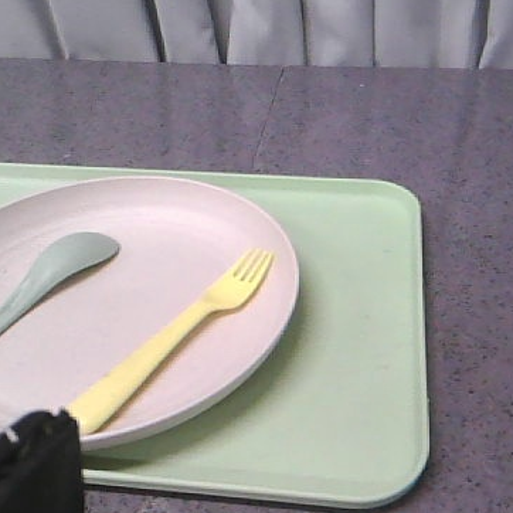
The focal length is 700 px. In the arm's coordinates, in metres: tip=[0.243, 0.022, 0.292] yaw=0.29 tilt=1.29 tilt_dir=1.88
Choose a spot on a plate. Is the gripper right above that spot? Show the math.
Plate: pixel (180, 230)
Going straight down, the gripper lands: below the picture
Gap right in the picture: about -0.088 m
Gap up in the picture: about 0.316 m
Picture right, in the arm's axes = (cos(yaw), sin(yaw)) = (cos(0.29), sin(0.29)) = (0.958, 0.286)
Picture up, in the arm's axes = (-sin(yaw), cos(yaw)) = (-0.286, 0.958)
Move = gap right * picture right + gap up * picture up = -0.088 * (0.958, 0.286) + 0.316 * (-0.286, 0.958) = (-0.175, 0.278) m
Target = tip + move = (0.243, 0.022) + (-0.175, 0.278) = (0.068, 0.300) m
Distance to move = sqrt((-0.175)^2 + 0.278^2) = 0.328 m
Lined up (within 0.02 m)? 0.328 >= 0.02, so no
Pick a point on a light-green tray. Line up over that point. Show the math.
Light-green tray: pixel (325, 428)
Going straight down, the gripper lands: below the picture
Gap right in the picture: about 0.002 m
Gap up in the picture: about 0.155 m
Picture right, in the arm's axes = (cos(yaw), sin(yaw)) = (cos(0.29), sin(0.29)) = (0.958, 0.286)
Picture up, in the arm's axes = (-sin(yaw), cos(yaw)) = (-0.286, 0.958)
Move = gap right * picture right + gap up * picture up = 0.002 * (0.958, 0.286) + 0.155 * (-0.286, 0.958) = (-0.042, 0.149) m
Target = tip + move = (0.243, 0.022) + (-0.042, 0.149) = (0.201, 0.171) m
Distance to move = sqrt((-0.042)^2 + 0.149^2) = 0.155 m
Lined up already (within 0.02 m)? 0.155 >= 0.02, so no
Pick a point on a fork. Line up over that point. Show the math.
Fork: pixel (237, 286)
Going straight down, the gripper lands: below the picture
Gap right in the picture: about -0.046 m
Gap up in the picture: about 0.256 m
Picture right, in the arm's axes = (cos(yaw), sin(yaw)) = (cos(0.29), sin(0.29)) = (0.958, 0.286)
Picture up, in the arm's axes = (-sin(yaw), cos(yaw)) = (-0.286, 0.958)
Move = gap right * picture right + gap up * picture up = -0.046 * (0.958, 0.286) + 0.256 * (-0.286, 0.958) = (-0.117, 0.232) m
Target = tip + move = (0.243, 0.022) + (-0.117, 0.232) = (0.126, 0.254) m
Distance to move = sqrt((-0.117)^2 + 0.232^2) = 0.260 m
Lined up already (within 0.02 m)? 0.260 >= 0.02, so no
